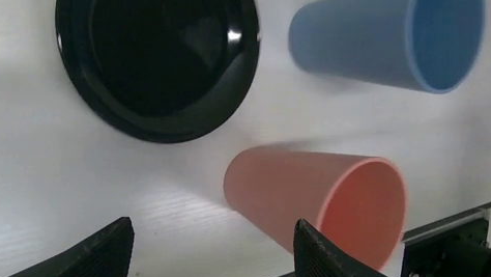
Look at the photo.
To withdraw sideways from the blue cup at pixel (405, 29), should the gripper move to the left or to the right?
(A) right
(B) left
B
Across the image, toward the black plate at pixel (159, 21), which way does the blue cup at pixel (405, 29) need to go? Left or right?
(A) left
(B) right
A
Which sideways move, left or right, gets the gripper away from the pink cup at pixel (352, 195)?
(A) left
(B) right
A
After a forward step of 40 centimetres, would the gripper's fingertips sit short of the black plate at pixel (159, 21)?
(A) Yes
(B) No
B
